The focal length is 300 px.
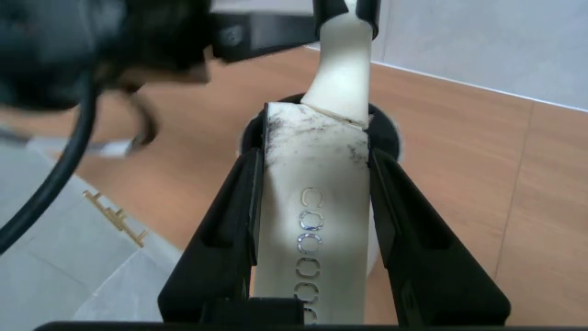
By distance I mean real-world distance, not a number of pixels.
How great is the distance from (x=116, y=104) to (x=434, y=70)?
754mm

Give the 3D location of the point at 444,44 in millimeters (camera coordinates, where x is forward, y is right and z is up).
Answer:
(595, 303, 242)

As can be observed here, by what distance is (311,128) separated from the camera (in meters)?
0.124

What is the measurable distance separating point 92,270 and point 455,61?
134.1 centimetres

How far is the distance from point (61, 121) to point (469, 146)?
0.896 metres

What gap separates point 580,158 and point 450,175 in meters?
0.208

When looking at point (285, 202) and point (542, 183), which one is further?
point (542, 183)

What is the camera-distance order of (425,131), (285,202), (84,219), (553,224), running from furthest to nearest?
(84,219), (425,131), (553,224), (285,202)

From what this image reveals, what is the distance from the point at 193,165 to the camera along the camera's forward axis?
1.826 ft

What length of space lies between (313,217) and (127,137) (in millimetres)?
643

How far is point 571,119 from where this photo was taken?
0.529 metres

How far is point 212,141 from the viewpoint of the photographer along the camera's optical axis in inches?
23.54

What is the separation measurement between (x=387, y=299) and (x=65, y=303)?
122.6 cm

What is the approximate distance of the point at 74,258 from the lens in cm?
104.1

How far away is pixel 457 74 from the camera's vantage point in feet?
2.023

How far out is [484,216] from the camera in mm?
418

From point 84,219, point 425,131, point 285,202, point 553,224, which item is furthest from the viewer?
point 84,219

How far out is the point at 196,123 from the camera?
0.648 meters

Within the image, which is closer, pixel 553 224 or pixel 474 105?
pixel 553 224

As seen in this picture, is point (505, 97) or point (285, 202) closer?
point (285, 202)

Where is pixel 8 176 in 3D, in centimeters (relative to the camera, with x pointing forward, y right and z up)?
(81.2, -77.9, -2.9)

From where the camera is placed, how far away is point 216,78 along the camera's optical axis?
2.558 ft

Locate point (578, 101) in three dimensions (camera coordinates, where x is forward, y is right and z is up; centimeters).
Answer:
(52.6, 50.7, 11.3)
